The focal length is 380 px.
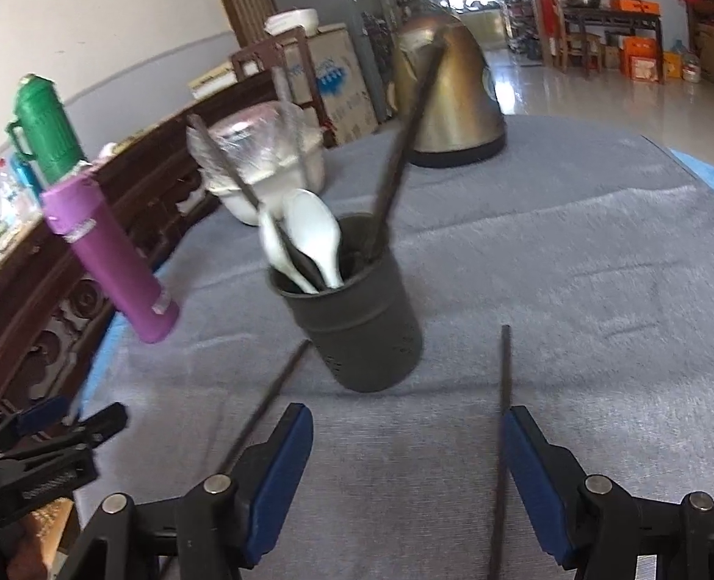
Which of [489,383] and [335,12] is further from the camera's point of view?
[335,12]

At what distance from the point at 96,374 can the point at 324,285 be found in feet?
1.267

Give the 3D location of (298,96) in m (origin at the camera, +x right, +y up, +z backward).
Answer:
(-0.283, 0.861, -1.507)

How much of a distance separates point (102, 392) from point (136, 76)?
1.741 meters

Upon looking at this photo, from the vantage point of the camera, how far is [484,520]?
16.6 centimetres

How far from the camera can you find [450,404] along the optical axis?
229mm

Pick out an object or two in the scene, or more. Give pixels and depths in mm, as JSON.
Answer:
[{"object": "purple thermos", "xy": [110, 259], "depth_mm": 339}, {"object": "dark grey utensil cup", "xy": [354, 332], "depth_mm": 216}, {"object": "brass kettle", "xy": [453, 88], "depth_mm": 411}]

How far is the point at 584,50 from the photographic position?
2697 millimetres

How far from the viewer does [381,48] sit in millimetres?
2547

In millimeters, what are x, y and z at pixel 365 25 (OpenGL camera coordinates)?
(-6, 1972, -2287)

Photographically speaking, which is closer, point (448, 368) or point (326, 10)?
point (448, 368)

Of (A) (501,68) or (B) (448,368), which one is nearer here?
(B) (448,368)

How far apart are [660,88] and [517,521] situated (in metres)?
3.888

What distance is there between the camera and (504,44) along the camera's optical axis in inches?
144.06

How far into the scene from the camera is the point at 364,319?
0.212m

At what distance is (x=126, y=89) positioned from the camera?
1348mm

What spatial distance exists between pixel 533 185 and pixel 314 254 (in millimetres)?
290

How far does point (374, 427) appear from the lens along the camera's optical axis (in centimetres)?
23.5
